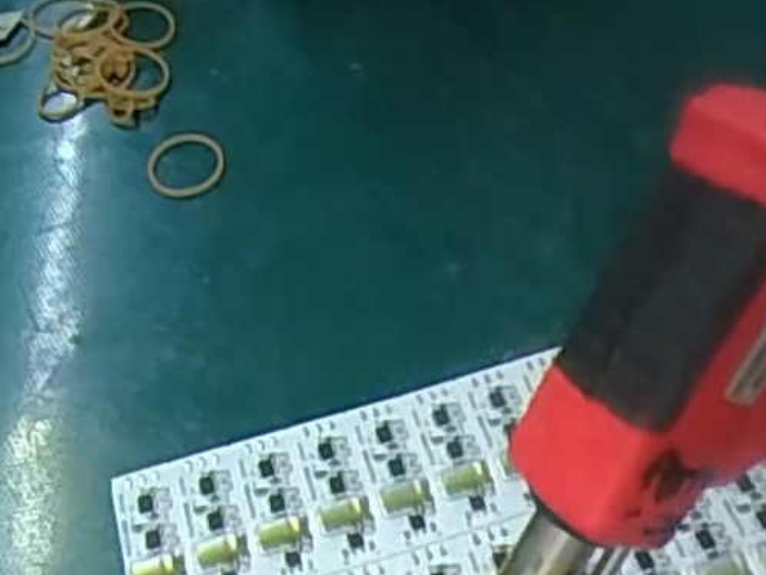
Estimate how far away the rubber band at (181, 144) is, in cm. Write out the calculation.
Endpoints: (145, 166), (225, 166)
True size ≈ 3.0 cm
Size in the image = 225 - 145 = 80 px
Focal length ≈ 1060 px
Depth = focal length × true size / size in the image = 1060 × 3.0 / 80 = 39.8 cm
